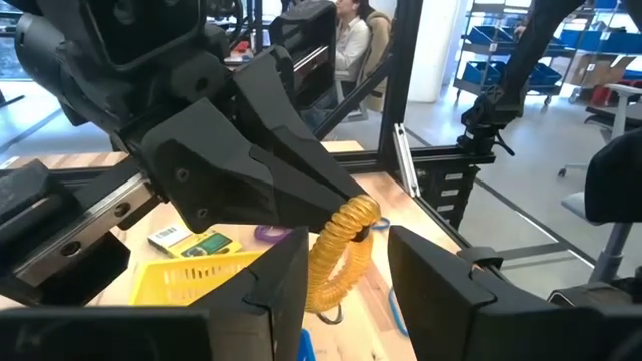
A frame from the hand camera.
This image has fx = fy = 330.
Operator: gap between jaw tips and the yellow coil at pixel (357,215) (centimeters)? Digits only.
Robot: 0.9
